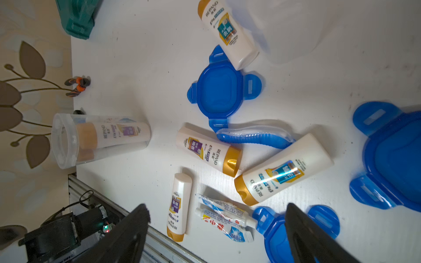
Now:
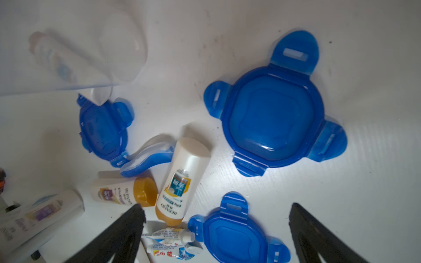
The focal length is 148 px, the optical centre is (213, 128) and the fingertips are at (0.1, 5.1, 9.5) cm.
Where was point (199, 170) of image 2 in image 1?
[316, 170]
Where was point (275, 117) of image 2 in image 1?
out of view
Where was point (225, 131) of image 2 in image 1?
[367, 150]
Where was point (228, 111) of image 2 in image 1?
[386, 134]
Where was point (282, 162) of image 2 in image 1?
out of view
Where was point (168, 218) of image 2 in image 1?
[249, 196]
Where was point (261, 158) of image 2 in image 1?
[400, 193]
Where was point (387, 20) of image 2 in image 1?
out of view
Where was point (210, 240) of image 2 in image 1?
[272, 238]
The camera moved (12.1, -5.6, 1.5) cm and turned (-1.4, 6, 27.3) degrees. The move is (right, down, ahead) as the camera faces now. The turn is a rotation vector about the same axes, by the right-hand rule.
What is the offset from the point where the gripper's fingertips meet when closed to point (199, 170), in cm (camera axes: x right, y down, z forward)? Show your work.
Same point in image 1: (316, 170)
Lens distortion: small
Corrected for the turn = (316, 170) rotated by (1.4, -6, -27.3) degrees = (301, 119)
Disparity in x = 301 - 199 = 102 px
Pixels from centre = 301 - 213 = 88 px
Depth = (focal length × move right - pixels from centre × move ahead) / disparity = (148 × 12.1 - 88 × 1.5) / 102 = (1790.8 - 132) / 102 = 1658.8 / 102 = 16.3 cm
Right of the camera ≈ -1.6 cm
Down from the camera ≈ 4.4 cm
From the fingertips = (right, down, depth) - fingertips = (-1.6, 4.4, 16.3) - (0.1, 5.1, 9.5) = (-1.7, -0.7, 6.8) cm
Between the fingers? no
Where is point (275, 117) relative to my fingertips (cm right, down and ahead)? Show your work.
Same point in image 1: out of view, so can't triangulate
Depth ≈ 13.6 cm
Right of the camera = (x - centre x) × depth / focal length = (275 - 213) × 13.6 / 148 = 5.7 cm
Down from the camera = (y - centre y) × depth / focal length = (117 - 128) × 13.6 / 148 = -1.0 cm
From the fingertips = (right, down, depth) - fingertips = (5.7, -1.0, 13.6) - (0.1, 5.1, 9.5) = (5.6, -6.1, 4.1) cm
Between the fingers? no
